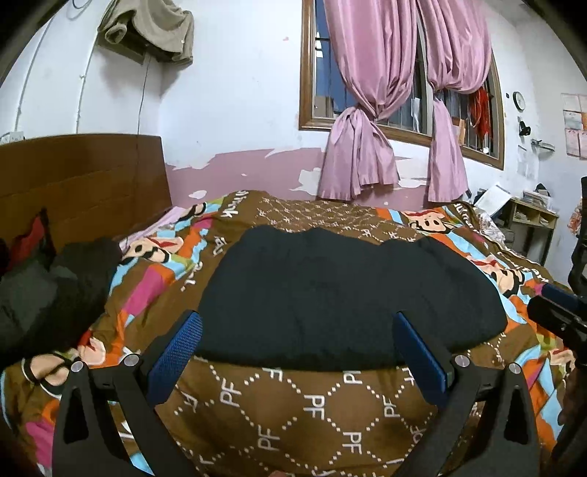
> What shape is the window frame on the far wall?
The window frame is rectangular.
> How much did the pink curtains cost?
Can't tell from a photo.
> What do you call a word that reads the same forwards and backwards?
A word that reads the same both ways is called a palindrome.
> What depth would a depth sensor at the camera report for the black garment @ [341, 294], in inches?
11.0
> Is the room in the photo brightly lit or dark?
The room is brightly lit.
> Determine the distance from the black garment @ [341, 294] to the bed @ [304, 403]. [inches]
5.9
